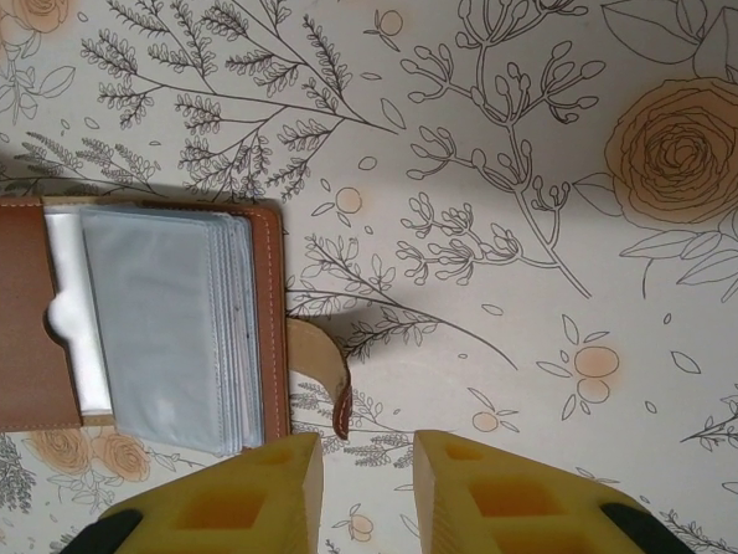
1. What's the camera depth reading for the point at (644, 403)?
Options: 6.0 inches | 9.3 inches
6.0 inches
2. quick check: the point at (47, 516) or the point at (128, 358) closer to cam?
Options: the point at (128, 358) | the point at (47, 516)
the point at (128, 358)
3. Tell me the distance from the viewpoint to the point at (671, 132).
Options: 22.8 inches | 5.1 inches | 48.2 inches | 10.8 inches
5.1 inches
4. Tell me how far into the scene the point at (466, 144) sits, measured from the camera.
Options: 2.7 inches | 5.7 inches
5.7 inches
